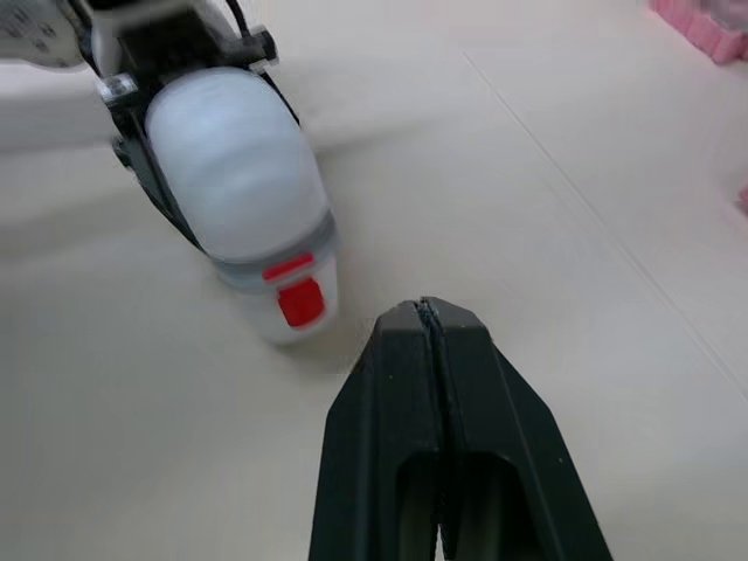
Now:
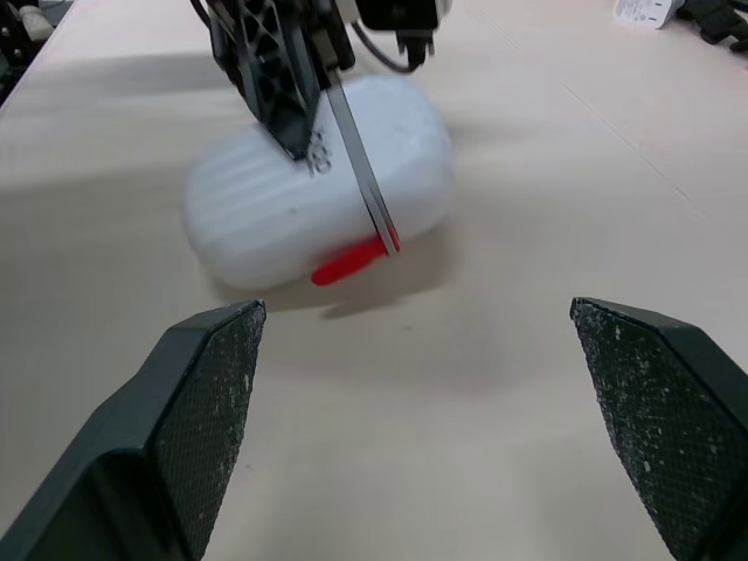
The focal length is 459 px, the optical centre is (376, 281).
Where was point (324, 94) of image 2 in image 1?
moved
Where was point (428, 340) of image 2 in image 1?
[310, 384]
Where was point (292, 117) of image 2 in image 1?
moved
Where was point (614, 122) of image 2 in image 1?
[523, 87]
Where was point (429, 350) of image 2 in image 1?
[310, 394]
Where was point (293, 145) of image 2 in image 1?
moved
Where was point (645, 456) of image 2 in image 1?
on the gripper
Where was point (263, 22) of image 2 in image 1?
moved
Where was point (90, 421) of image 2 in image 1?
on the gripper
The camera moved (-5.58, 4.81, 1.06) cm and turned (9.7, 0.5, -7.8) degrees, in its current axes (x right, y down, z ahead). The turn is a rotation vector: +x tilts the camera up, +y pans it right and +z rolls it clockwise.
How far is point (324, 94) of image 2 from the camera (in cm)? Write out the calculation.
Match in image 1: it moved, so can't triangulate
Depth ≈ 16.6 cm
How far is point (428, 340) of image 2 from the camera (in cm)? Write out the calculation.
Match in image 1: (310, 384)
Lens distortion: small
Without the rotation = (310, 384) rotated by (-9.7, -0.5, 7.8) degrees = (283, 459)
Shift in x = 283 - 428 = -145 px
Pixels from centre = 283 - 376 = -93 px
Depth = (focal length × move right - pixels from centre × move ahead) / shift = (459 × (-5.58) - (-93) × 1.06) / (-145) = (-2561.22 - (-98.58)) / (-145) = -2462.64 / (-145) = 17.0 cm
